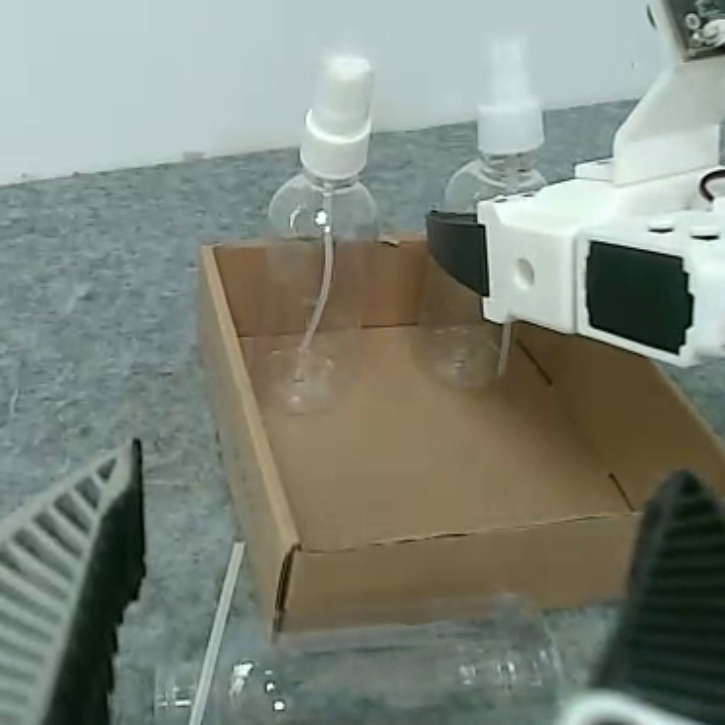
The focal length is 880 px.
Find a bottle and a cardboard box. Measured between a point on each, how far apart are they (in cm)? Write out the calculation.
Bottle: pixel (322, 215), depth ≈ 34.3 cm
Cardboard box: pixel (425, 492), depth ≈ 36.4 cm
Offset in the image plane ≈ 12.1 cm
Depth offset = 36.4 - 34.3 = 2.1 cm
Distance = √(offset in the image plane² + depth offset²) = √(12.1² + 2.1²) = 12.3 cm
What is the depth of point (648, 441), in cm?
35.0
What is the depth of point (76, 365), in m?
0.410
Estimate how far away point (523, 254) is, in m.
0.304
